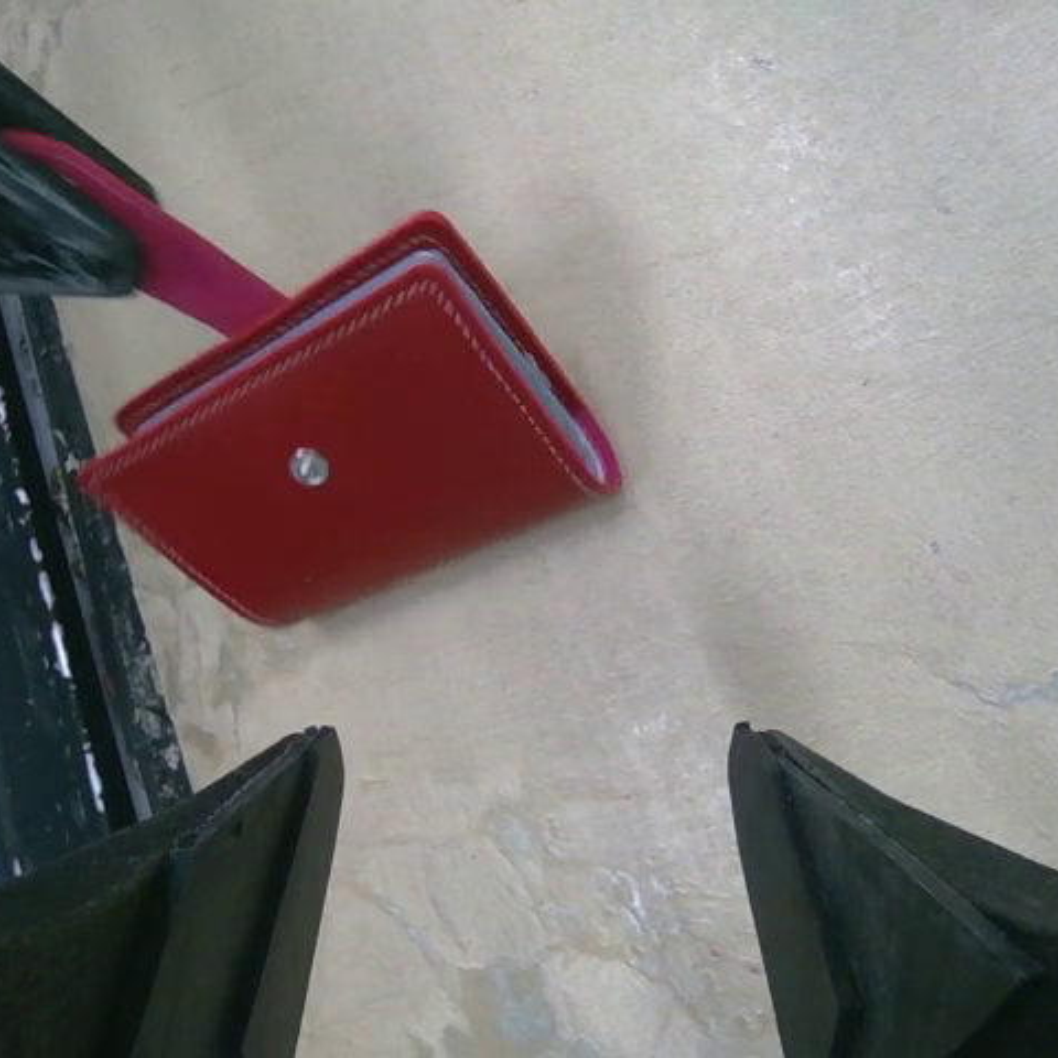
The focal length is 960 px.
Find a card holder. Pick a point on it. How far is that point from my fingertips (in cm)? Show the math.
Where the fingertips would meet: pixel (536, 711), depth: about 14.8 cm
Card holder: pixel (371, 435), depth: about 20.4 cm
Ahead = object depth - fingertip depth = 20.4 - 14.8 = 5.6 cm
Right of the fingertips: about -3.6 cm
Down from the fingertips: about -4.9 cm
Distance = sqrt(ahead^2 + right^2 + down^2) = sqrt(5.6^2 + (-3.6)^2 + (-4.9)^2) = 8.3 cm
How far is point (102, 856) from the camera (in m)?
0.090
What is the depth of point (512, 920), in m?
0.242
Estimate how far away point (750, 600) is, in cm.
21.7
